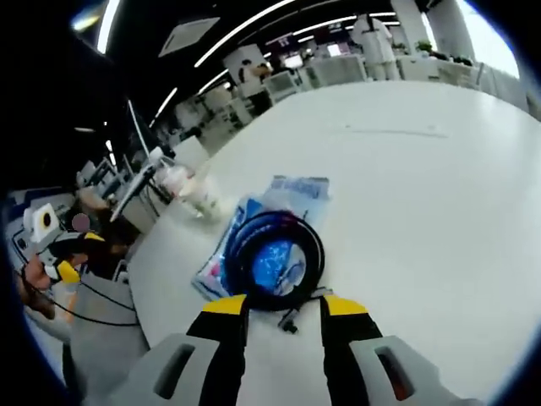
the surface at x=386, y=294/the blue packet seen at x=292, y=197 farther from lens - the blue packet seen at x=292, y=197
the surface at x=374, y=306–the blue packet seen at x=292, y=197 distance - 176 millimetres
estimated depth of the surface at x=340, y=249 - 186 millimetres
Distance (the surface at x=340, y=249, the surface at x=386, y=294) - 73 millimetres
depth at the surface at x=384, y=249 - 161 millimetres
